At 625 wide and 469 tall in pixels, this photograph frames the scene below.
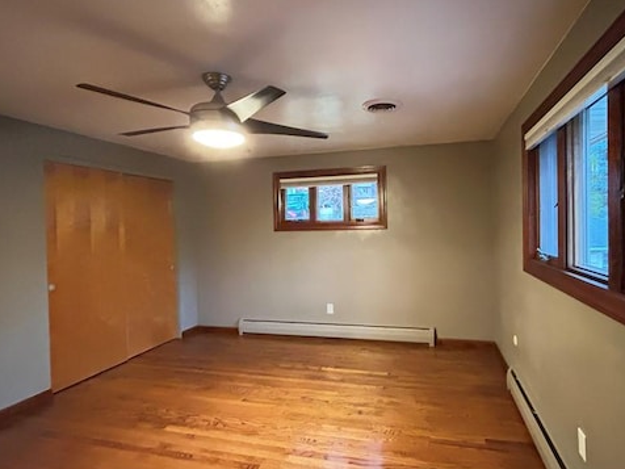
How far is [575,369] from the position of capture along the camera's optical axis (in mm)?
1620

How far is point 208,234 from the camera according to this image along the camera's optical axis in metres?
5.07

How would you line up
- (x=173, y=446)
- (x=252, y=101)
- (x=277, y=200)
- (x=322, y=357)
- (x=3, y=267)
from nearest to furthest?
(x=252, y=101) → (x=173, y=446) → (x=3, y=267) → (x=322, y=357) → (x=277, y=200)

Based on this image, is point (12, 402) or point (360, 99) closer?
point (360, 99)

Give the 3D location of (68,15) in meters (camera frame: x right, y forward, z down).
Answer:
(-0.98, 1.60, -0.89)

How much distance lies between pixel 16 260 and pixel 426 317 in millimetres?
3768

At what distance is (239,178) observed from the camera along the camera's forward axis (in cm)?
488

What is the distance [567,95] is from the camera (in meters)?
1.50

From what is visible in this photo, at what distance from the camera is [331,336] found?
4467 mm

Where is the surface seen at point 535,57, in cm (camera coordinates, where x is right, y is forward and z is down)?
(119, 182, -94)

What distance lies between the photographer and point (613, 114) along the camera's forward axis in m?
1.27

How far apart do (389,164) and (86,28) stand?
311 cm

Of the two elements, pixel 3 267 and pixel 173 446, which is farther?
pixel 3 267

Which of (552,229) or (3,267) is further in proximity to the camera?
(3,267)

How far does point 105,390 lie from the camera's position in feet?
11.2

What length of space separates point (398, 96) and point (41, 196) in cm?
298

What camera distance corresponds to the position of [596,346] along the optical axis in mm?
1397

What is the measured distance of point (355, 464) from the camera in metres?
2.09

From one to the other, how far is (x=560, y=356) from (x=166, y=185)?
4346 millimetres

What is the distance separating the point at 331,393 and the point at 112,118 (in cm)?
281

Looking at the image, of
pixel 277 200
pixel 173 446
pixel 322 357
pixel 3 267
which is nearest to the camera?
pixel 173 446

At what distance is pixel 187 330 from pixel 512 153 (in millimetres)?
4318

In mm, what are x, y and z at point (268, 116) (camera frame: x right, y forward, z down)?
(-328, 2927, -929)
